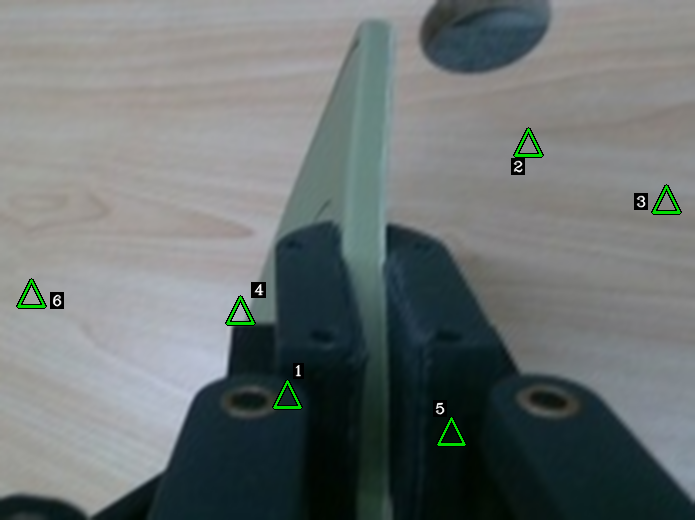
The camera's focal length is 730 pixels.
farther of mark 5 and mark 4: mark 4
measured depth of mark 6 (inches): 12
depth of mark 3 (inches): 9
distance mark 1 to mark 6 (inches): 10
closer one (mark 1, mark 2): mark 1
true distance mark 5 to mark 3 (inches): 7
